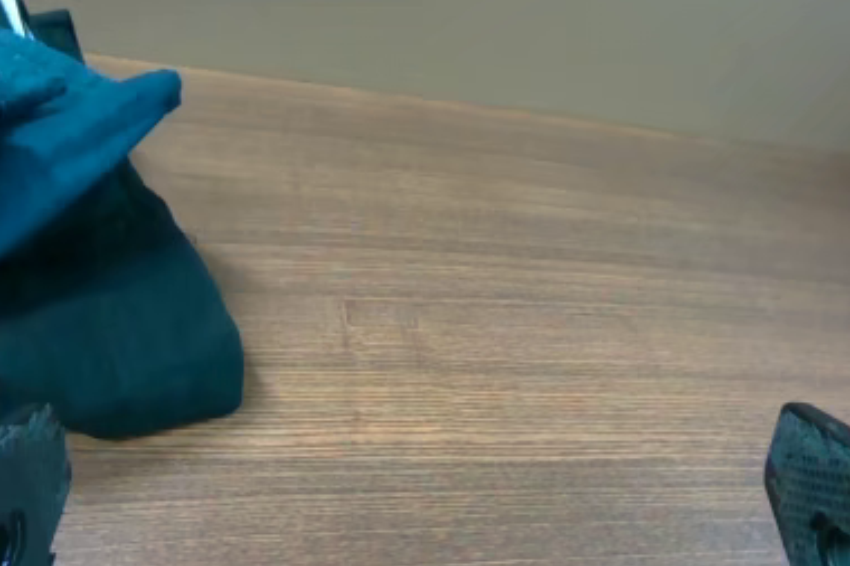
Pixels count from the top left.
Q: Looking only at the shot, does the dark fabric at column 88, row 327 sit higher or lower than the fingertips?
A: higher
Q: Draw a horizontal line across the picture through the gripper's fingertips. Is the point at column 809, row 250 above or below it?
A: above
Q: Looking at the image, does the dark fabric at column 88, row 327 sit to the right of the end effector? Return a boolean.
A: false
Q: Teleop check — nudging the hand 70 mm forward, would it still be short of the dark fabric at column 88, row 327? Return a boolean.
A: true
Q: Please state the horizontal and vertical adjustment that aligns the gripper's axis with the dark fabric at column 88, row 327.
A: 124 mm to the left, then 93 mm down
